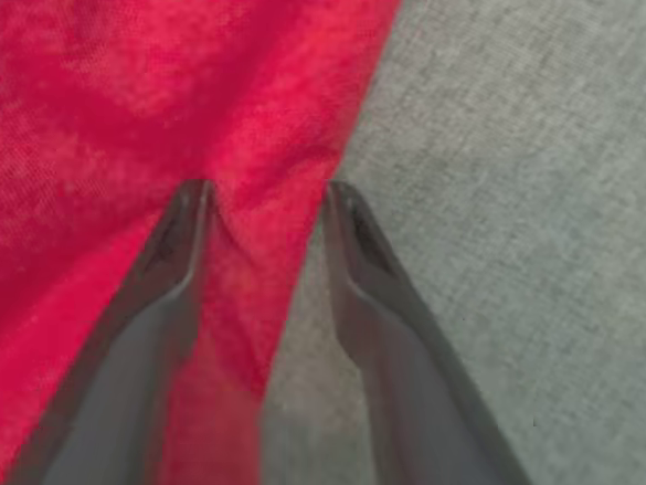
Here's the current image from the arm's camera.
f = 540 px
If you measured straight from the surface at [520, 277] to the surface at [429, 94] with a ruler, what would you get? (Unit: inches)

It comes to 1.4 inches.

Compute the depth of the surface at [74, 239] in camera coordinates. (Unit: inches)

It's roughly 3.7 inches from the lens.

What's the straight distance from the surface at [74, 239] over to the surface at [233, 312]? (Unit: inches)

Around 1.2 inches, point to point.

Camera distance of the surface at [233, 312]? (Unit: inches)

About 3.9 inches.

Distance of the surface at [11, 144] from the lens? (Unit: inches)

It's roughly 3.3 inches from the lens.

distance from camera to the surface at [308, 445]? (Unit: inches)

4.1 inches, roughly.

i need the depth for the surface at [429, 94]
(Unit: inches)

Estimated at 3.6 inches.

